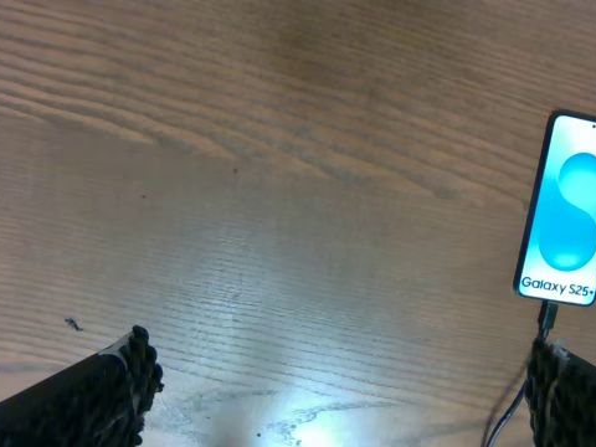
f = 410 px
Q: How far off is the phone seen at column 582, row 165 from the hand's fingertips?
1. 19 in 2. 13 in
A: 2
